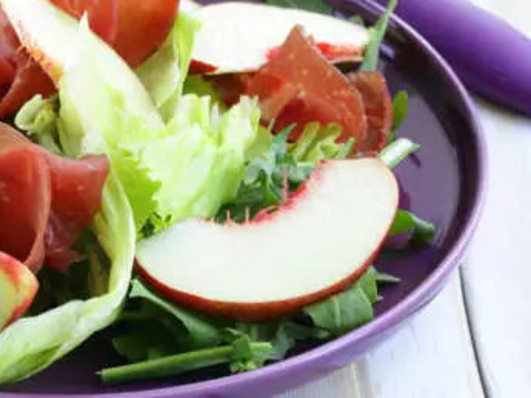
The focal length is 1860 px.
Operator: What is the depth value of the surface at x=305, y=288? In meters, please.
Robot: That's 0.469 meters.
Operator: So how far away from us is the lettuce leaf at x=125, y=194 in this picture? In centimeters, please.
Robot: Estimated at 48.3 centimeters.
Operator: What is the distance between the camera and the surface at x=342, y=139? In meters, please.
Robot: 0.534 meters from the camera.
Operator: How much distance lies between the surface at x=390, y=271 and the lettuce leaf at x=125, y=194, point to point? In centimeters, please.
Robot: Roughly 7.6 centimeters.
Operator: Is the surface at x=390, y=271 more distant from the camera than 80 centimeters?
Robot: No.
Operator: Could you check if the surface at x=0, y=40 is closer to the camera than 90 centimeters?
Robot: Yes.
